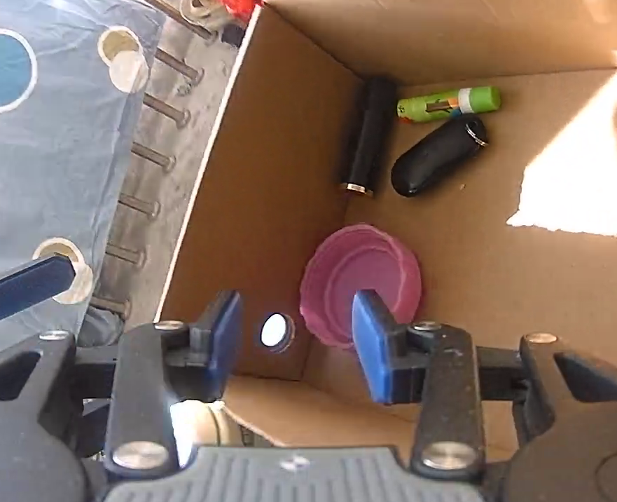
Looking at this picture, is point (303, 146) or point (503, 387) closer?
point (503, 387)

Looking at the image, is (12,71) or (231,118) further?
(12,71)

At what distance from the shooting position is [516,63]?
272 mm

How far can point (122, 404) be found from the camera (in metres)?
0.068

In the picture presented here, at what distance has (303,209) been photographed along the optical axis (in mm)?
325

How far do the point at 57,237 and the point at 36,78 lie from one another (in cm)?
41.2

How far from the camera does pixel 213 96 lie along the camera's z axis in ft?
4.792

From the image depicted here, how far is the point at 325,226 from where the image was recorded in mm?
341

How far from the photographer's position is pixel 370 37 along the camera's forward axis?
0.292m

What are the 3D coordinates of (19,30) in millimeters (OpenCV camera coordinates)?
(-732, -535, 1096)

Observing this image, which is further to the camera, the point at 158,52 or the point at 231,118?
the point at 158,52

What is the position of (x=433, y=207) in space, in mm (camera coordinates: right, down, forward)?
(74, -25, 306)

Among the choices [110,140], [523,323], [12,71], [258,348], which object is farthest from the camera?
[110,140]

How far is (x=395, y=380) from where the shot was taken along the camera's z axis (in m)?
0.098

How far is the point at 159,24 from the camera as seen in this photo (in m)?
1.411

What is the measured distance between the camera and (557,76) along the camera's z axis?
0.876ft

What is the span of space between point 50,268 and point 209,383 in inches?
5.27

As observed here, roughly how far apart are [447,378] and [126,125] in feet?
4.660

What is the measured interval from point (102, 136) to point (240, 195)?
1166 millimetres

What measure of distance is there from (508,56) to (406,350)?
0.229 m

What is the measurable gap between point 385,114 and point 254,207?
0.363 ft

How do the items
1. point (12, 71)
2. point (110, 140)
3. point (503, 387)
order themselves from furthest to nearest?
point (110, 140)
point (12, 71)
point (503, 387)

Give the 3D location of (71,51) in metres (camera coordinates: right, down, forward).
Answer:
(-0.624, -0.508, 1.207)
